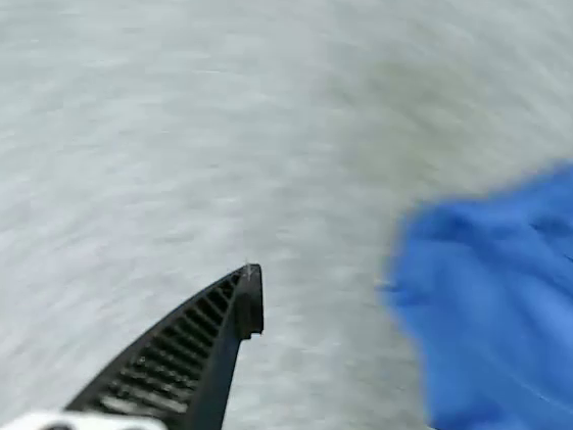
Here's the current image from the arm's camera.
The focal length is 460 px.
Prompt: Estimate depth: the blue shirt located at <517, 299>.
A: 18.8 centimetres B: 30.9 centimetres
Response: B

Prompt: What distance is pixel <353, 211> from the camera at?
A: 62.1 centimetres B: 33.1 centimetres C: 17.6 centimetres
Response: B

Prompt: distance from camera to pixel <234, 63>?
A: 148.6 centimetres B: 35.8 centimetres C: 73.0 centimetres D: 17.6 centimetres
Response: B

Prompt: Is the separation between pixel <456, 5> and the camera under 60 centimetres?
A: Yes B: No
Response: A

